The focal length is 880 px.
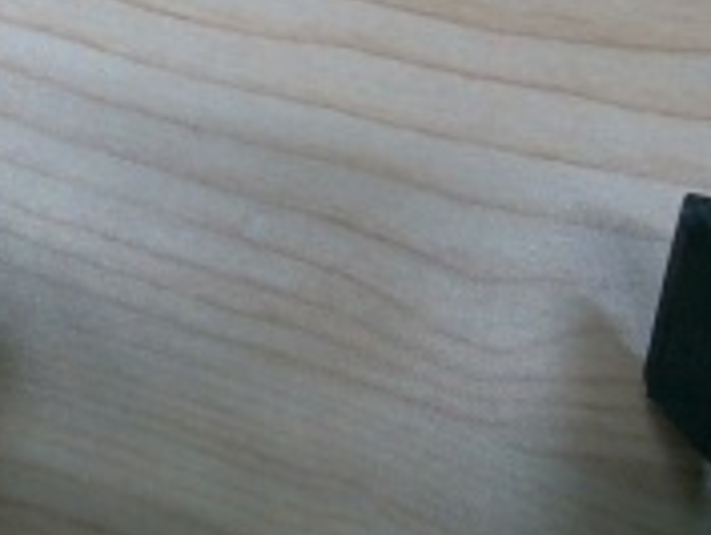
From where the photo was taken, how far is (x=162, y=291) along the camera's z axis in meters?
0.105

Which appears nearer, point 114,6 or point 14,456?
point 14,456

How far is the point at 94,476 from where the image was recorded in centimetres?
9.5

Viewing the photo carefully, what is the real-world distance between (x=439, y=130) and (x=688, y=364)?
1.75 inches

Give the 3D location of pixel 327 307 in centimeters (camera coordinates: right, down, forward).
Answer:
(-0.4, 0.5, 10.7)

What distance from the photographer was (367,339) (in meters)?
0.106

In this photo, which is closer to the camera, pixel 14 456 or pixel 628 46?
pixel 14 456

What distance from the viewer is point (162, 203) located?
0.360 ft

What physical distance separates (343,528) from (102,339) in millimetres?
35

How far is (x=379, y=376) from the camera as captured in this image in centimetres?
10.5

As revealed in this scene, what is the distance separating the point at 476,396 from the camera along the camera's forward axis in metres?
0.105

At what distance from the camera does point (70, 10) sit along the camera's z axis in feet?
0.393

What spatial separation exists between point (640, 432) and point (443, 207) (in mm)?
34

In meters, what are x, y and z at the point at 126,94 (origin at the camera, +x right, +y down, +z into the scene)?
(-0.031, -0.024, 0.115)

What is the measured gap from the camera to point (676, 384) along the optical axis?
10.0 centimetres

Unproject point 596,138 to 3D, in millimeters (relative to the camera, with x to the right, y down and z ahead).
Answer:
(31, -17, 122)

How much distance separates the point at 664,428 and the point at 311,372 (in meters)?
0.040

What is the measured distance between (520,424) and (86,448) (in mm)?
49

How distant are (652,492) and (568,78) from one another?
0.181 feet

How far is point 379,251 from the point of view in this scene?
4.37 inches
